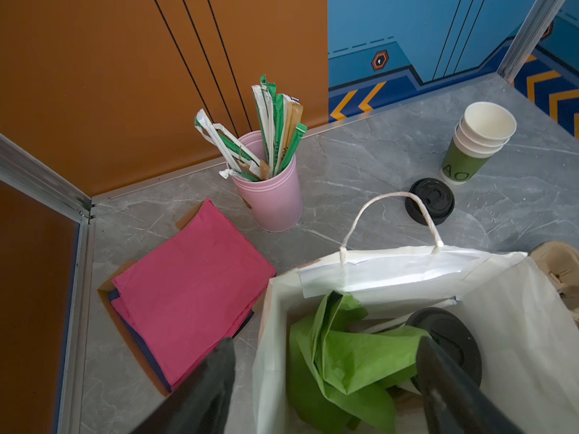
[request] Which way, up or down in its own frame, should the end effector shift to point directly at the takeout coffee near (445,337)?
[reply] Move down.
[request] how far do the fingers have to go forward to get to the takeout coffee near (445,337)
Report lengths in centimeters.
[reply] Close to 11.1 cm.
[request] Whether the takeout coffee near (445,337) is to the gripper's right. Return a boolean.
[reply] True
